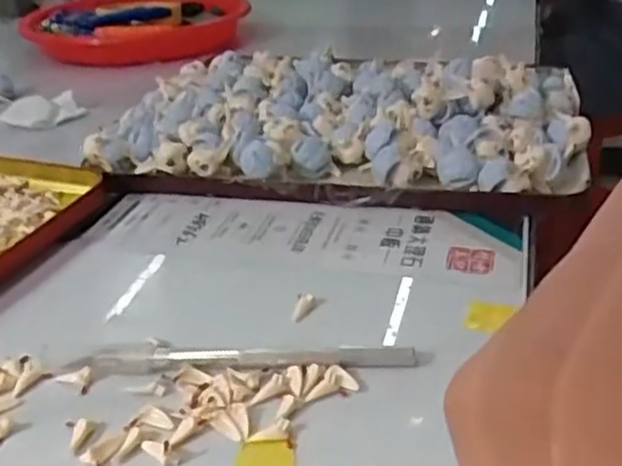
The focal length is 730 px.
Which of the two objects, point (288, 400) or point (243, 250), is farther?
point (243, 250)

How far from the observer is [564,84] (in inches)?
19.41

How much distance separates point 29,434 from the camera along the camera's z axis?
0.882 ft

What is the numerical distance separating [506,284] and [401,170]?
0.319 feet

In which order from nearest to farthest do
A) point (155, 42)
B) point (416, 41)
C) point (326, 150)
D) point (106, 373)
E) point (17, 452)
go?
point (17, 452) < point (106, 373) < point (326, 150) < point (155, 42) < point (416, 41)

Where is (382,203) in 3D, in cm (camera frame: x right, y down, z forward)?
(4.0, -1.6, 40.0)

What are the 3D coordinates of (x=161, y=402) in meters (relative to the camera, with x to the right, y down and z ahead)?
(-0.056, 0.064, 0.278)

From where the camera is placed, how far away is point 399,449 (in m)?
0.251

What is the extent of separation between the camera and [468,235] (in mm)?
372

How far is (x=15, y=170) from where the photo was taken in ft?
1.488

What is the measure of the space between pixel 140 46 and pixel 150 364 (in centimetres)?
44.1

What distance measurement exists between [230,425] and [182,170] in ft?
0.647

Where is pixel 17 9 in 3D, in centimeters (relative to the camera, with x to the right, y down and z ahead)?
(-34.9, -26.7, 88.7)

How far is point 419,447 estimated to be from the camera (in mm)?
251

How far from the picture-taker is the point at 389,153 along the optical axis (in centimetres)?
40.3

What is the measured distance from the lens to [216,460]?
0.252m

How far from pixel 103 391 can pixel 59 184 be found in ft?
0.638

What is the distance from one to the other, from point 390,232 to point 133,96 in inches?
13.12

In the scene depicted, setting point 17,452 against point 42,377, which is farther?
point 42,377

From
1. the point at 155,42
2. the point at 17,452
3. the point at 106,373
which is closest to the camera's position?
the point at 17,452

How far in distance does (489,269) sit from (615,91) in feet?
3.215

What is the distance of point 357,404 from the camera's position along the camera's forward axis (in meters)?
0.272

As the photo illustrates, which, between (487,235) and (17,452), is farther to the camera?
(487,235)
